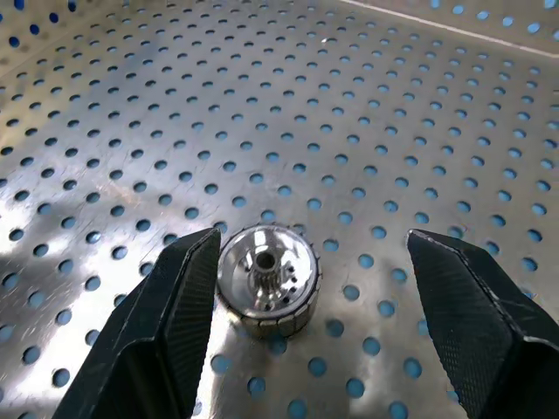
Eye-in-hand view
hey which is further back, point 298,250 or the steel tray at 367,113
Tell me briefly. Looks like the steel tray at 367,113.
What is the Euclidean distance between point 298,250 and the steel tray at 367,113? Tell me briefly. Estimated: 10.2 centimeters.
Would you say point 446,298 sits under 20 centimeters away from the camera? Yes.
